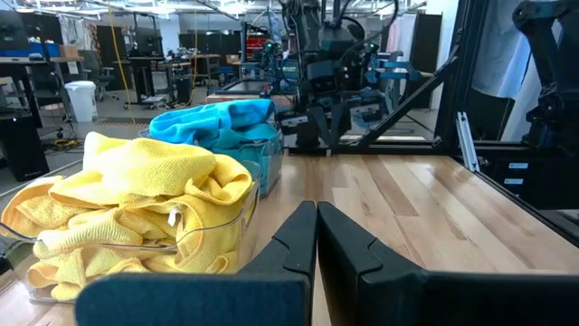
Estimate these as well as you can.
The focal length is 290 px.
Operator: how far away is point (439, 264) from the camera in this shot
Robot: About 36.6 centimetres
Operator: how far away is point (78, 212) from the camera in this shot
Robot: About 31.1 centimetres
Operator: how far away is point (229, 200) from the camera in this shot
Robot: About 28.8 centimetres
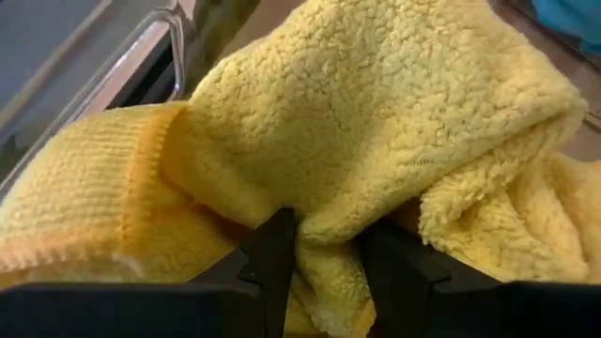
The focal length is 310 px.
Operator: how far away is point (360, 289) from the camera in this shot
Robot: About 9.1 centimetres
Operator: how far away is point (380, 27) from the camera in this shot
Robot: About 7.5 centimetres
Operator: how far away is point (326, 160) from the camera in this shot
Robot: About 8.7 centimetres
